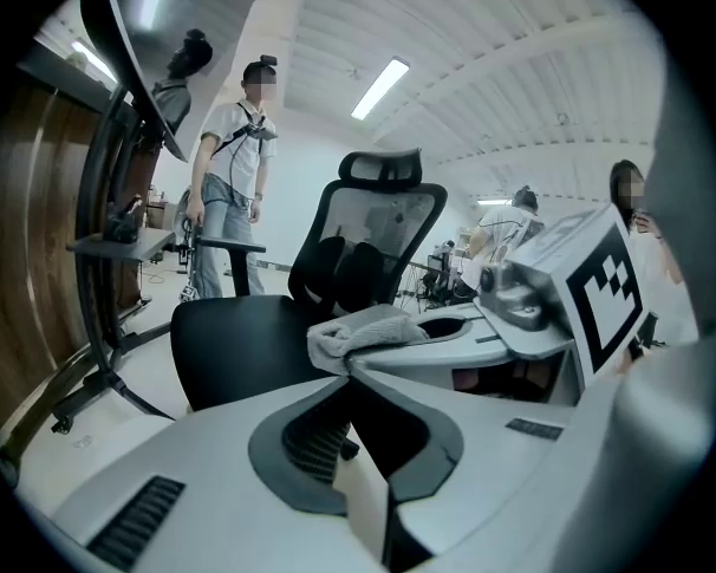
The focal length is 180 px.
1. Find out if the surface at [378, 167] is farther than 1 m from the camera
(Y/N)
N
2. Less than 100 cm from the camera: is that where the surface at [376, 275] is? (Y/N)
Y
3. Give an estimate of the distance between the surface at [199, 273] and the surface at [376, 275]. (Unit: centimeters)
Around 101.9 cm
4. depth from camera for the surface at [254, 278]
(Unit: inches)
Around 44.1 in
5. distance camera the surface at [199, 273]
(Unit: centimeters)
Around 82.5 cm
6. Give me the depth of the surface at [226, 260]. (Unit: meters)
Around 2.203 m
